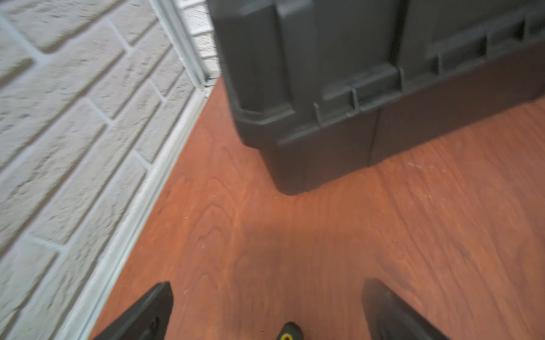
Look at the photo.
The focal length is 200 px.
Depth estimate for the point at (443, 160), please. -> 8.4 in
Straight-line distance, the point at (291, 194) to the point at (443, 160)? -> 6.3 in
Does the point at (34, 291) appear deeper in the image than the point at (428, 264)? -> yes
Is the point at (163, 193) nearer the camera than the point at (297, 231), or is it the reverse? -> the point at (297, 231)
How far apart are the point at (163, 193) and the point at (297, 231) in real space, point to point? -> 7.8 in
